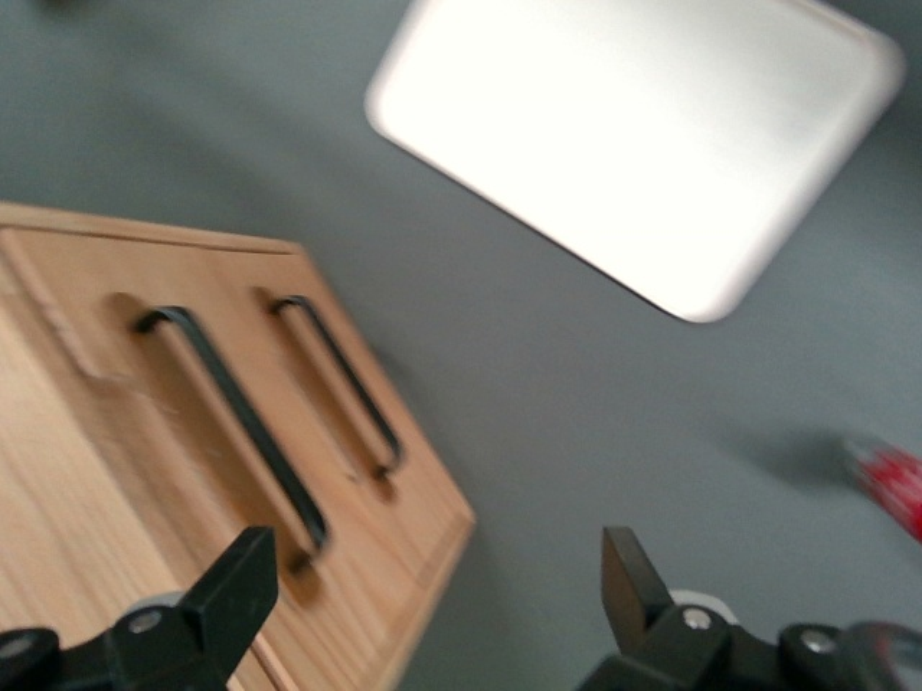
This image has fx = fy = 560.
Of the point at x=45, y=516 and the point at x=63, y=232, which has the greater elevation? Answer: the point at x=45, y=516
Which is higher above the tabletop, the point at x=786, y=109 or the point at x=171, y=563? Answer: the point at x=171, y=563
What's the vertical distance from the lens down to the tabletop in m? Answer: 0.53 meters
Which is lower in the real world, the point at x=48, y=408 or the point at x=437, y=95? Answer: the point at x=437, y=95
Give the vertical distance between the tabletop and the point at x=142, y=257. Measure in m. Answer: 0.24 meters
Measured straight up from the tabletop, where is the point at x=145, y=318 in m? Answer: 0.28 meters
